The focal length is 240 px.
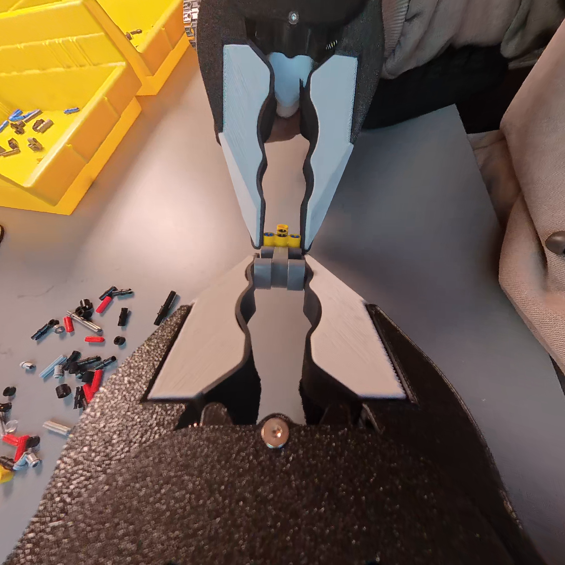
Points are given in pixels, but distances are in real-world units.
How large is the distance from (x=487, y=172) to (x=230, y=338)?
25.7cm

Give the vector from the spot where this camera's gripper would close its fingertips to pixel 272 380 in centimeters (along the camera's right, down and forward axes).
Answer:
(-0.7, 8.3, 1.4)

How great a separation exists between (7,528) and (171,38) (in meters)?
0.532

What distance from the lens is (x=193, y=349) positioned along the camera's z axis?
0.076m

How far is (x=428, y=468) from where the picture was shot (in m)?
0.047

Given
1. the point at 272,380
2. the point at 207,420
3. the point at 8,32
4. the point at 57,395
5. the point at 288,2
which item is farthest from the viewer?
the point at 8,32

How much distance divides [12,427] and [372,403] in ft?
0.919

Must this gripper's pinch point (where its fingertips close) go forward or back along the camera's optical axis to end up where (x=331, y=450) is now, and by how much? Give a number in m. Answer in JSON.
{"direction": "back", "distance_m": 0.103}

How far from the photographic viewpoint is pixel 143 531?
3.9cm

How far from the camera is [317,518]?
4.1 centimetres

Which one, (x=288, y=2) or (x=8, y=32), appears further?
(x=8, y=32)

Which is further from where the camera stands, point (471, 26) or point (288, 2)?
point (471, 26)

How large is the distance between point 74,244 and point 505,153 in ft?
1.383

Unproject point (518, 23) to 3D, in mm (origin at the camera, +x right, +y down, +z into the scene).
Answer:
(192, -211, 193)

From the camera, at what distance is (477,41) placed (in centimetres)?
20.6

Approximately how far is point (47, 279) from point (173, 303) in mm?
152

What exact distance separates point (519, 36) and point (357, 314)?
0.988 feet

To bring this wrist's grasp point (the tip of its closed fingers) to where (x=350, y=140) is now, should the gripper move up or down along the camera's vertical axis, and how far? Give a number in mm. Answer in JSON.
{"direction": "up", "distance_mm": 64}

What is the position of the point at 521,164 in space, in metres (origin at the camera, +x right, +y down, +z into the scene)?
(0.154, -0.076, 0.153)

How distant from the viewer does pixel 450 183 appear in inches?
7.89

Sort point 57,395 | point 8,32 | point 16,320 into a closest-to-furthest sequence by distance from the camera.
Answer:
point 57,395, point 16,320, point 8,32

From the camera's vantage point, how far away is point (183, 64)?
36.6 centimetres

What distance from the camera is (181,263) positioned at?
221 millimetres

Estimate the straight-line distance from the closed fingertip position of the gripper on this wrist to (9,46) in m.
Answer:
0.483

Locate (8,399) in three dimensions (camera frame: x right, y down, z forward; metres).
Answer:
(-0.230, 0.098, 0.199)

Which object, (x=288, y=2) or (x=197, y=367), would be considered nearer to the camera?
(x=197, y=367)

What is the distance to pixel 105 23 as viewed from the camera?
0.263 meters
